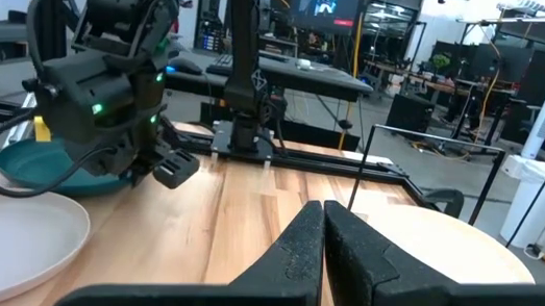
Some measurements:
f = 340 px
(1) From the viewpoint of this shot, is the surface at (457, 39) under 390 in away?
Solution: Yes
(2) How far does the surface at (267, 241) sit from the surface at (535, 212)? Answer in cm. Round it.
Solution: roughly 253 cm
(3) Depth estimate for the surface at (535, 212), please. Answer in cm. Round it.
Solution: It's roughly 219 cm from the lens.
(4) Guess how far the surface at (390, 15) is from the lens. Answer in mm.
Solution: 4835 mm, roughly.
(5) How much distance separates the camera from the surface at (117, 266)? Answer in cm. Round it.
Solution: That's 37 cm.
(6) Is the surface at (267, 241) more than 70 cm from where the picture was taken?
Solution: No
